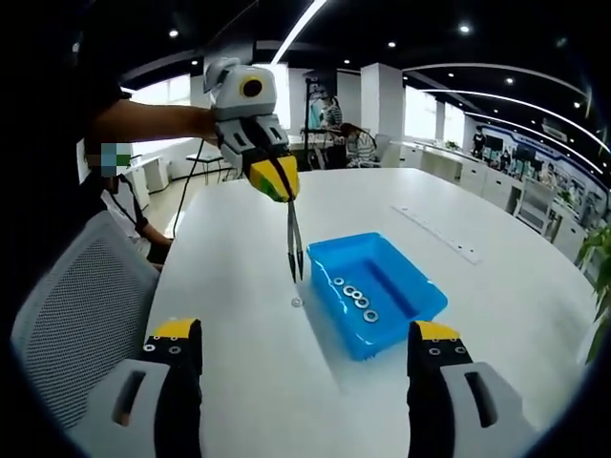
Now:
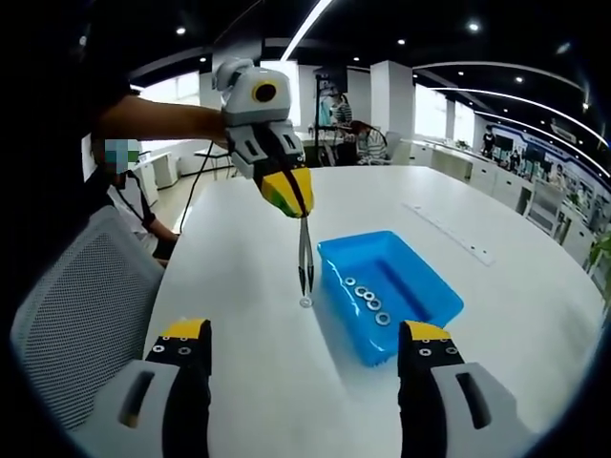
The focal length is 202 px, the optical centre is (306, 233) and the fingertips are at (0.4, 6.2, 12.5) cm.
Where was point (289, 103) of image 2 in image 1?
[275, 98]
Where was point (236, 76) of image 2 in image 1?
[224, 74]
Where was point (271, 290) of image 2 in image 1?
[263, 291]
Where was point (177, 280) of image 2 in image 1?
[172, 284]
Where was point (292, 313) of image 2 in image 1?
[283, 313]
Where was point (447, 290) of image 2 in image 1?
[431, 288]
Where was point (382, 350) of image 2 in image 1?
[370, 345]
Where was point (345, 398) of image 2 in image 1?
[336, 391]
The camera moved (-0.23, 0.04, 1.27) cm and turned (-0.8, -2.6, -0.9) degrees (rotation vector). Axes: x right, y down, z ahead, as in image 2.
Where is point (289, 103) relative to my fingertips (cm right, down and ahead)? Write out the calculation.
In image 1: (275, 98)
Lens distortion: too large to triangulate
Estimated depth ≈ 19.8 cm
Right of the camera ≈ -2.0 cm
Down from the camera ≈ -15.0 cm
From the fingertips = (right, down, depth) - fingertips = (-2.0, -15.0, 19.8) - (0.4, 6.2, 12.5) = (-2.4, -21.2, 7.3) cm
Between the fingers? no
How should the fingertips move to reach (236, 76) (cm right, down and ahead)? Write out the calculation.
In image 1: (224, 74)
Lens distortion: too large to triangulate
Estimated depth ≈ 16.0 cm
Right of the camera ≈ -7.6 cm
Down from the camera ≈ -17.0 cm
From the fingertips = (right, down, depth) - fingertips = (-7.6, -17.0, 16.0) - (0.4, 6.2, 12.5) = (-8.0, -23.2, 3.5) cm
Between the fingers? no
